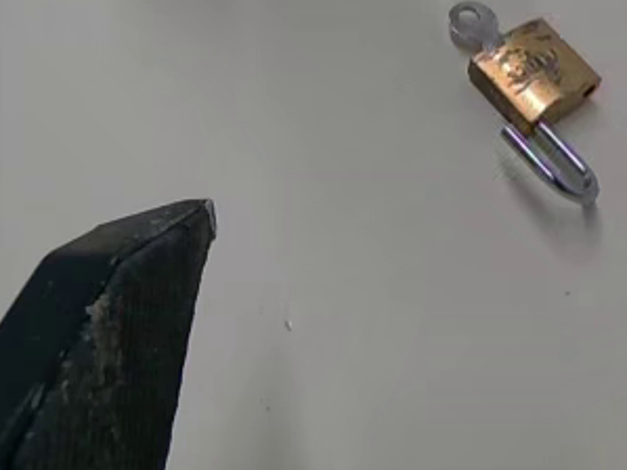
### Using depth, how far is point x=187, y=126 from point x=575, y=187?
9.2 cm.

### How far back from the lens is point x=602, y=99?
20.2 cm.

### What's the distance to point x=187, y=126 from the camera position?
19.7 cm.

